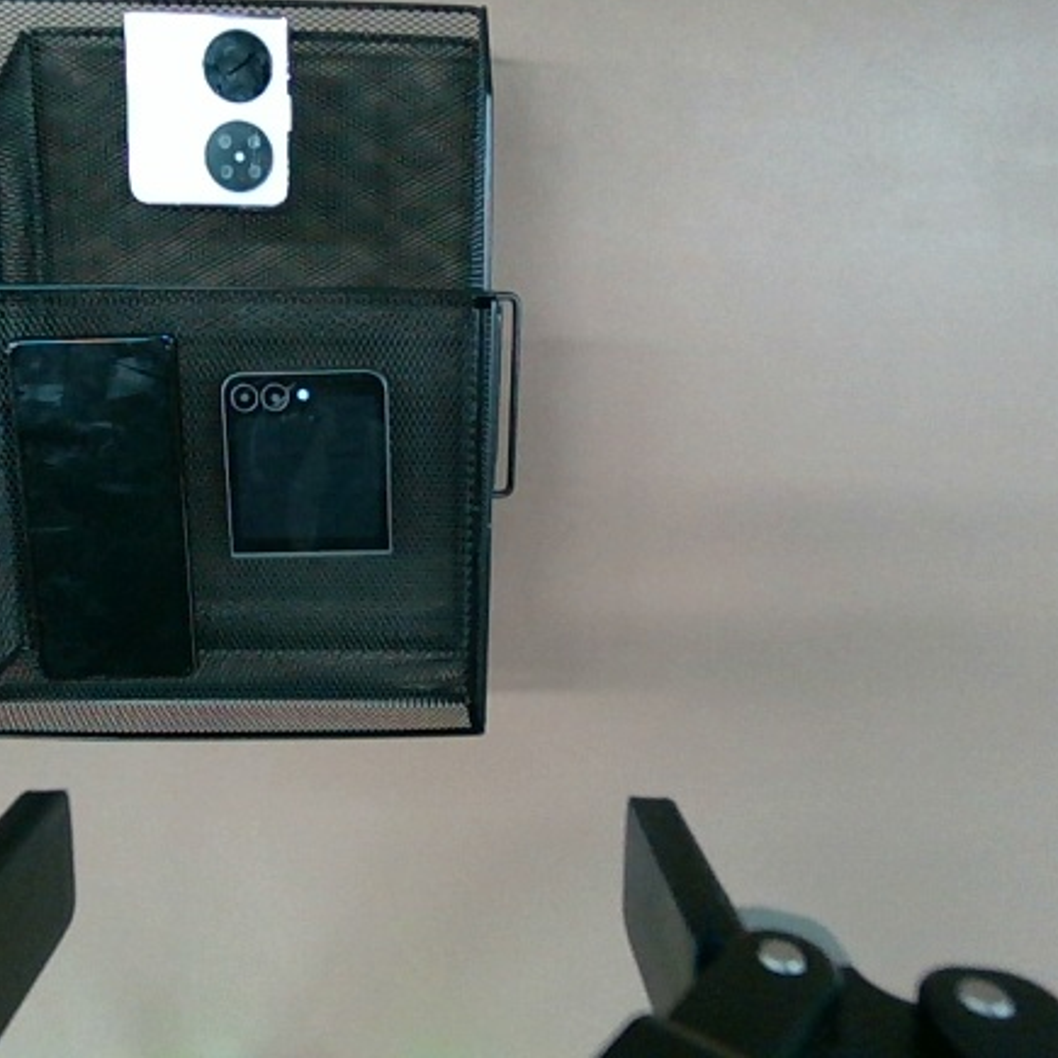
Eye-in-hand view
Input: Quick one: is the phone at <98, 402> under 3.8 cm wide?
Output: No.
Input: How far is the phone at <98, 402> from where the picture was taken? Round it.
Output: Approx. 0.40 m.
